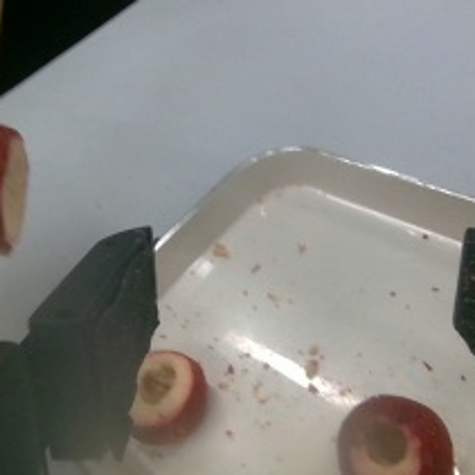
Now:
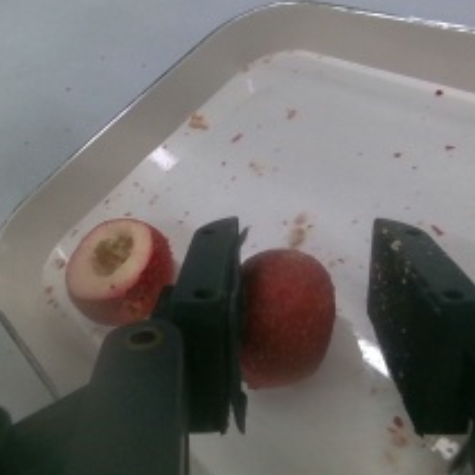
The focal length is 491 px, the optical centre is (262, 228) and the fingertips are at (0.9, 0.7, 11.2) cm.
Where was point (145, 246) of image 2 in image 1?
[186, 379]
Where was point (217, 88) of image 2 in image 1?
[236, 219]
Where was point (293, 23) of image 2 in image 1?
[300, 165]
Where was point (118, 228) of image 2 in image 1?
[161, 359]
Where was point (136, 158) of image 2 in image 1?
[167, 283]
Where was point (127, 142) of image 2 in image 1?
[160, 270]
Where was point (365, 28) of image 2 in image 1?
[362, 177]
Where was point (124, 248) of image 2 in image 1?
[167, 377]
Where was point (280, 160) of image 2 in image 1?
[294, 293]
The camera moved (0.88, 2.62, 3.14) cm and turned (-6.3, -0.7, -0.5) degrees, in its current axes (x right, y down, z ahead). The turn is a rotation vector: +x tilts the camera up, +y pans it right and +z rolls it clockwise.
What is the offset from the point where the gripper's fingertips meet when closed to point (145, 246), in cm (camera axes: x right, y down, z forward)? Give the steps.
Same point in image 1: (186, 379)
Lens distortion: small
With the camera's turn undone = (186, 379) rotated by (6.3, 0.7, 0.5) degrees = (193, 321)
Parallax in y = 321 - 246 = 75 px
Pixels from centre = 321 - 228 = 93 px
Depth = (focal length * move down - pixels from centre * move ahead) / parallax = (491 * 2.62 - 93 * 3.14) / 75 = (1286.42 - 292.02) / 75 = 994.4 / 75 = 13.3 cm
Right of the camera = (x - centre x) * depth / focal length = (145 - 262) * 13.3 / 491 = -3.2 cm
Down from the camera = (y - centre y) * depth / focal length = (246 - 228) * 13.3 / 491 = 0.5 cm
Offset = (right, down, depth) - fingertips = (-3.2, 0.5, 13.3) - (0.9, 0.7, 11.2) = (-4.1, -0.2, 2.1) cm
If I closed now, would that point be between the fingertips? no
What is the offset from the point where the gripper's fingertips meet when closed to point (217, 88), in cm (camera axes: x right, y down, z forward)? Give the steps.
Same point in image 1: (236, 219)
Lens distortion: small
With the camera's turn undone = (236, 219) rotated by (6.3, 0.7, 0.5) degrees = (242, 164)
Parallax in y = 164 - 88 = 76 px
Pixels from centre = 164 - 228 = -64 px
Depth = (focal length * move down - pixels from centre * move ahead) / parallax = (491 * 2.62 - (-64) * 3.14) / 76 = (1286.42 - (-200.96)) / 76 = 1487.38 / 76 = 19.6 cm
Right of the camera = (x - centre x) * depth / focal length = (217 - 262) * 19.6 / 491 = -1.8 cm
Down from the camera = (y - centre y) * depth / focal length = (88 - 228) * 19.6 / 491 = -5.6 cm
Offset = (right, down, depth) - fingertips = (-1.8, -5.6, 19.6) - (0.9, 0.7, 11.2) = (-2.7, -6.3, 8.4) cm
If I closed now, would that point be between the fingertips? no
